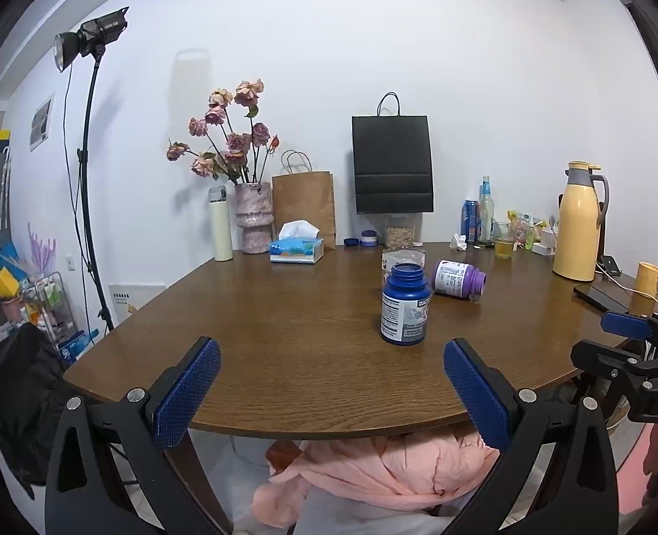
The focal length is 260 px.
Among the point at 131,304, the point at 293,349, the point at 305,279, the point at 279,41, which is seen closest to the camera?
the point at 293,349

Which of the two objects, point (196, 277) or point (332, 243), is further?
point (332, 243)

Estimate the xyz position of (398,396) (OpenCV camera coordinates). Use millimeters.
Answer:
(71, 131, 240)

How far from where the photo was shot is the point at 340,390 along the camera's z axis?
255mm

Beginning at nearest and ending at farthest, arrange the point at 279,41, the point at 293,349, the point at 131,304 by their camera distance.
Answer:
the point at 293,349 → the point at 279,41 → the point at 131,304

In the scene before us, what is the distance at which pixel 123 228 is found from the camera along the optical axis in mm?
934

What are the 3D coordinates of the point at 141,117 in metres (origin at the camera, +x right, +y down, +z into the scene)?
(-0.819, -0.651, 0.797)

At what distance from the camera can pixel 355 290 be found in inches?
20.56

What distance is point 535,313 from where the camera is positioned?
35.9 centimetres

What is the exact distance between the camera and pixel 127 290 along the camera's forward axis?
1017 millimetres

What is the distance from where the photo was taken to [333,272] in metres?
0.647

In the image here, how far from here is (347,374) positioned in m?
0.279

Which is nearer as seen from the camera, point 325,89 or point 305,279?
point 305,279

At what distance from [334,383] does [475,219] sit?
0.891 m

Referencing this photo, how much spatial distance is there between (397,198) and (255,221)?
45.9cm

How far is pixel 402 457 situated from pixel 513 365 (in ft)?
0.575

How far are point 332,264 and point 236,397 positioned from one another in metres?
0.498

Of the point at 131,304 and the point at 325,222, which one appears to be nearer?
the point at 325,222

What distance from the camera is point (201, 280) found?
0.601 metres

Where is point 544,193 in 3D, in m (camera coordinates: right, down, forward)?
(0.986, -0.331, 0.874)

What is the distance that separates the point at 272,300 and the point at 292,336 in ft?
0.453

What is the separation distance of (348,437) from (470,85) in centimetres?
117.7

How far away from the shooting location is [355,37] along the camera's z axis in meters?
0.722
